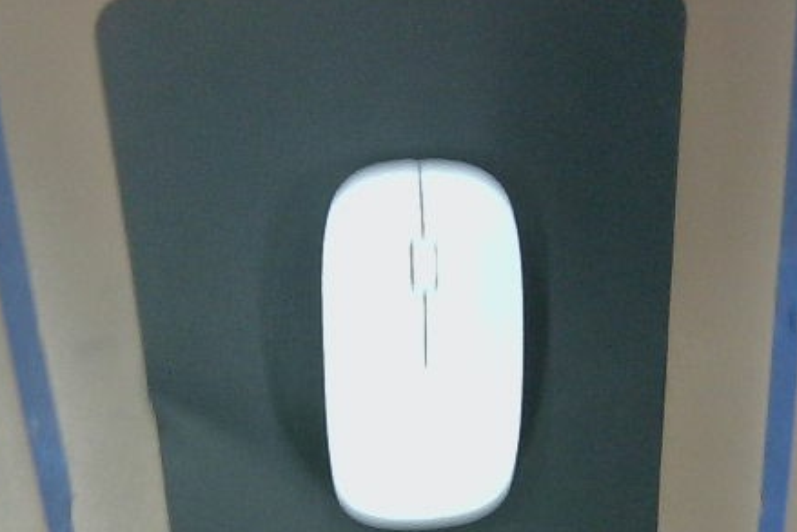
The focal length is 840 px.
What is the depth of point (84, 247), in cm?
24.8
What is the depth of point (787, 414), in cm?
28.5
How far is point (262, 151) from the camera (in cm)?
24.3
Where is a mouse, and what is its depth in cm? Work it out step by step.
Location: (422, 311)
Edge pixels: (324, 346), (524, 341)
Apparent span = √((524 − 324)² + (346 − 341)²) = 200 px
Real span ≈ 5.8 cm
Distance from the camera = focal length × real span / apparent span = 840 × 5.8 / 200 = 24.4 cm
